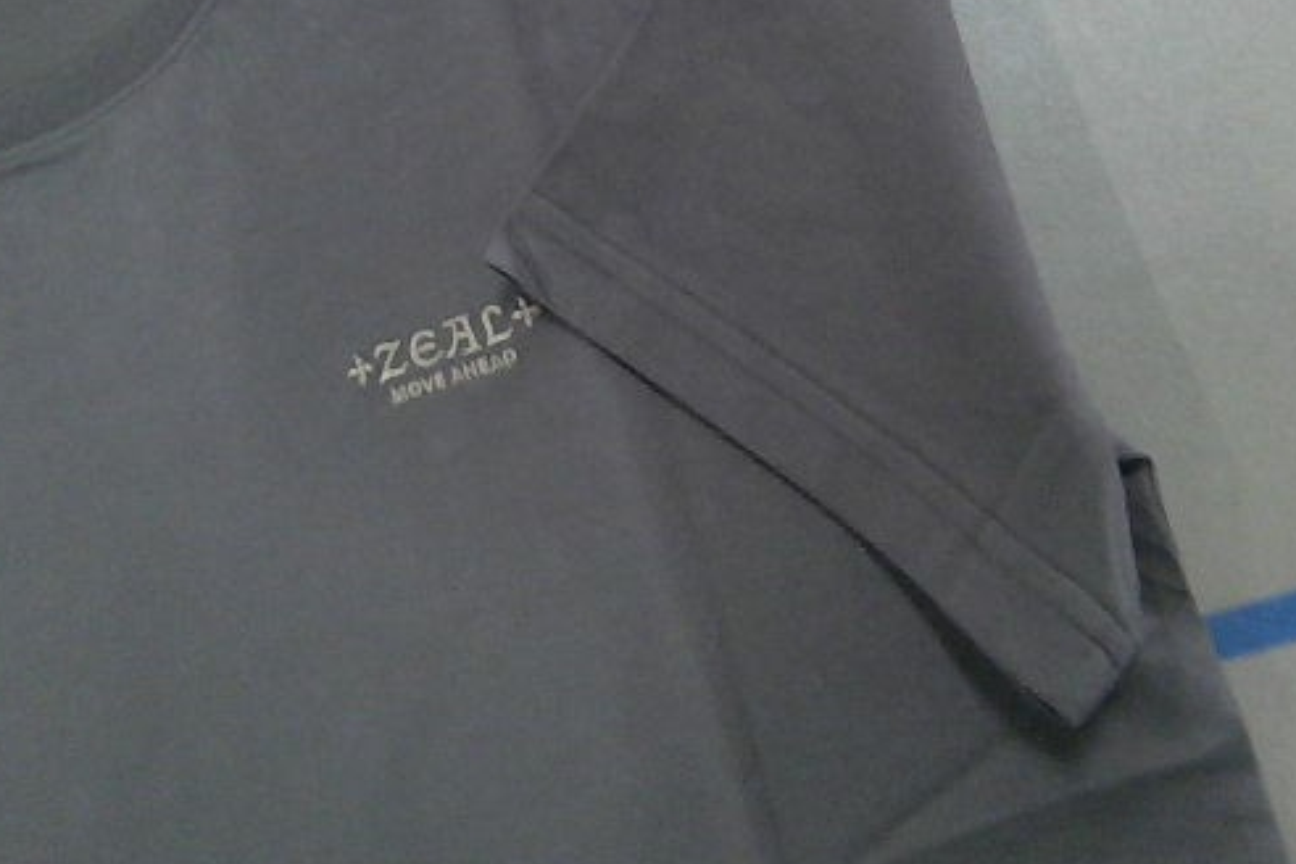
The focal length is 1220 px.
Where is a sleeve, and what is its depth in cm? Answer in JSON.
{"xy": [770, 217], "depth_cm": 29.0}
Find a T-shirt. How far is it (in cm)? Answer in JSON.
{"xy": [478, 459], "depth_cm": 30.0}
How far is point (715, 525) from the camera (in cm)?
28.4
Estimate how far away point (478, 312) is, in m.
0.306
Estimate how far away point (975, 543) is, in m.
0.261
